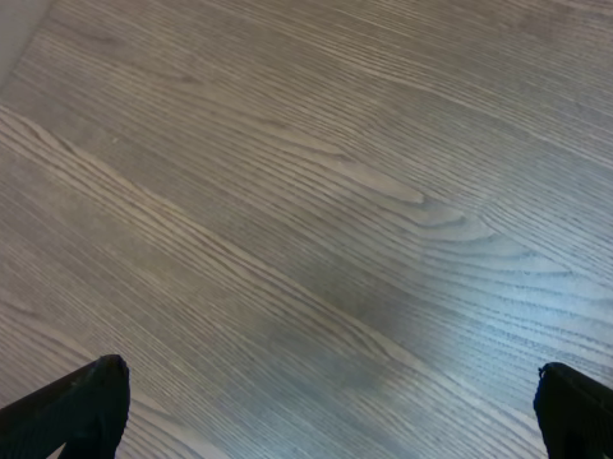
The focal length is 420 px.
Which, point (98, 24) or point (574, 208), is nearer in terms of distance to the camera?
point (574, 208)

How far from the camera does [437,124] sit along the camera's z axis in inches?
14.32

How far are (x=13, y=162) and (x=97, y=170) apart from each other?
107mm

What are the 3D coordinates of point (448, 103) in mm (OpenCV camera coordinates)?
(128, -113, 364)

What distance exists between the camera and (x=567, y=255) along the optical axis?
321mm

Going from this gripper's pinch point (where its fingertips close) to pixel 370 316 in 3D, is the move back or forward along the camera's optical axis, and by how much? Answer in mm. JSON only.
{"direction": "forward", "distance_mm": 259}

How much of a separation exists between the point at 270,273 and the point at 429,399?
6.86 inches

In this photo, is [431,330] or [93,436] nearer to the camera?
[93,436]

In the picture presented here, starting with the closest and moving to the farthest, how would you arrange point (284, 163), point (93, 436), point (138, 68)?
point (93, 436) → point (284, 163) → point (138, 68)

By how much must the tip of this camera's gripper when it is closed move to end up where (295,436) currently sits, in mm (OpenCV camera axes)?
(-15, 144, 260)

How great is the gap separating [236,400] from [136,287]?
0.482ft

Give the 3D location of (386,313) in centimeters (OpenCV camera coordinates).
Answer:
(6.9, 7.2, 35.1)

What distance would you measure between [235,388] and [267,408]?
1.34 inches

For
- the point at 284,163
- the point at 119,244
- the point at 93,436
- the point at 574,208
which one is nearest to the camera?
the point at 93,436

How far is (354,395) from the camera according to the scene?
1.141 feet

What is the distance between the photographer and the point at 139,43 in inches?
17.98

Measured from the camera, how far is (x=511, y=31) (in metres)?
0.36

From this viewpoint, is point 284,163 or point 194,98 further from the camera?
point 194,98

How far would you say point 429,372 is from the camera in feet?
1.10

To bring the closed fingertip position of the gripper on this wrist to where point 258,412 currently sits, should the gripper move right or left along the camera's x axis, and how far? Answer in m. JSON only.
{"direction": "left", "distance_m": 0.047}

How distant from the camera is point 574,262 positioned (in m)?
0.32

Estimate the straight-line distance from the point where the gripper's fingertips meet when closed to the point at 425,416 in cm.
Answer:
28.0

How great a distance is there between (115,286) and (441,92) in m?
0.36

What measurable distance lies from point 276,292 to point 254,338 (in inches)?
1.79

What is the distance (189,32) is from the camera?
44.4 centimetres

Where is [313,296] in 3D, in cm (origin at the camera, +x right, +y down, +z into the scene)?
(0.7, 5.9, 36.9)

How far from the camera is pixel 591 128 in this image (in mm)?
330
